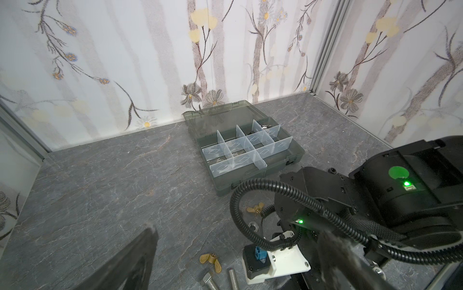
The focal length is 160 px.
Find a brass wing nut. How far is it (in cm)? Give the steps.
Pixel: (209, 258)
Edge pixels: (201, 255), (221, 267)
Apparent size = √((221 − 201)² + (267 − 255)²) = 23 px
True size ≈ 4.5 cm
Distance from the camera = focal length × true size / apparent size = 160 × 4.5 / 23 = 31.3 cm
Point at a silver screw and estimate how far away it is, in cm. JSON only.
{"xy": [234, 280], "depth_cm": 30.8}
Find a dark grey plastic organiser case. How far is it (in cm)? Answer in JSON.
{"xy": [262, 150], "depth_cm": 51.1}
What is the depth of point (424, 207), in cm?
14.5
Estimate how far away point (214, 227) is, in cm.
38.4
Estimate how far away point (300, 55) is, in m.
0.797
